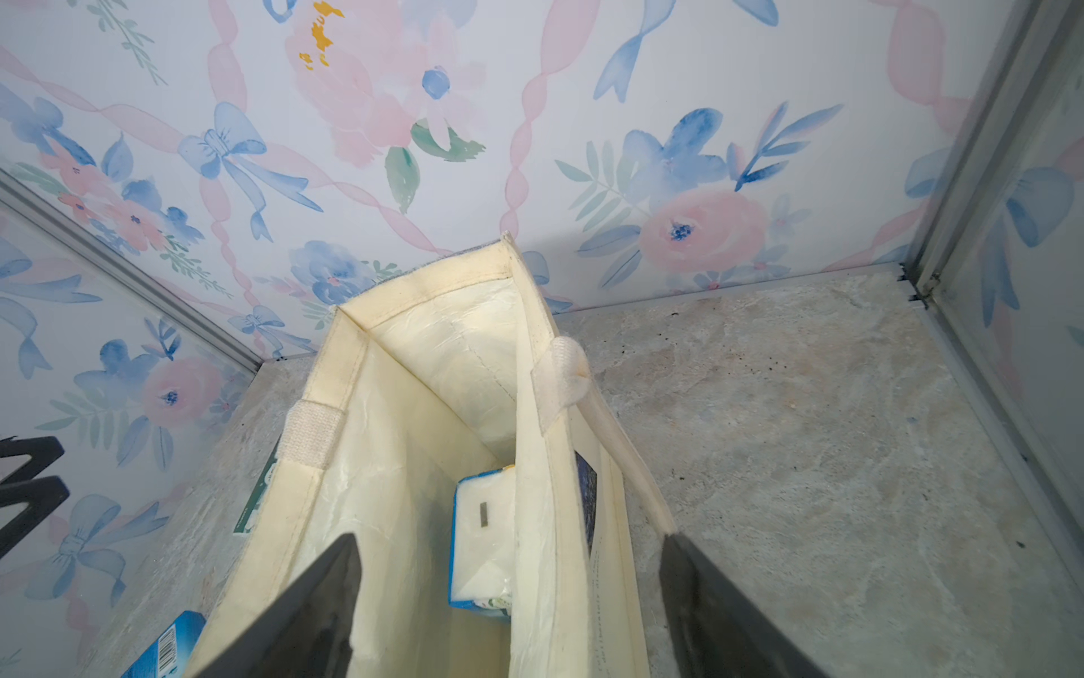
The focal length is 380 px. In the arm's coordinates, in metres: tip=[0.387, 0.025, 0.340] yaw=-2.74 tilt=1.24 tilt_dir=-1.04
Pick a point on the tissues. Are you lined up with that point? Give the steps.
Tissues: at (484, 529)
Going straight down, the gripper lands at: (589, 612)
Offset right in the image: about -0.110 m
Offset up in the image: about 0.079 m
Image right, in the arm's axes = (cos(yaw), sin(yaw)) = (cos(-2.74), sin(-2.74)) = (-0.920, -0.391)
Image up, in the arm's axes = (-sin(yaw), cos(yaw)) = (0.391, -0.920)
Move = offset right * image right + offset up * image up = -0.110 * (-0.920, -0.391) + 0.079 * (0.391, -0.920) = (0.132, -0.030) m
New position = tip + move = (0.387, 0.025) + (0.132, -0.030) = (0.519, -0.005) m
Length of the move = sqrt(0.132^2 + (-0.030)^2) = 0.135 m
Lined up (within 0.02 m)? 0.135 >= 0.02, so no
